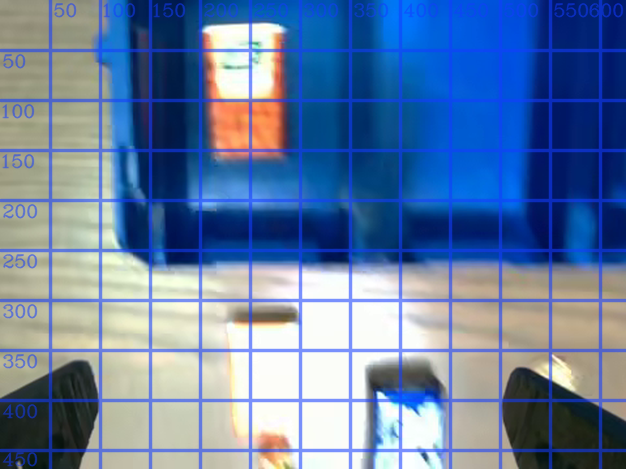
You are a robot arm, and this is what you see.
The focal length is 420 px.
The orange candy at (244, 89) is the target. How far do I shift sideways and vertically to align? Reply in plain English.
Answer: Jog 3.1 cm left and 4.7 cm up.
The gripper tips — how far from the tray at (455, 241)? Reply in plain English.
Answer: Approximately 14.9 cm.
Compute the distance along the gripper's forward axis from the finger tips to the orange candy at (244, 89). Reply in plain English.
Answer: About 13.7 cm along the axis.
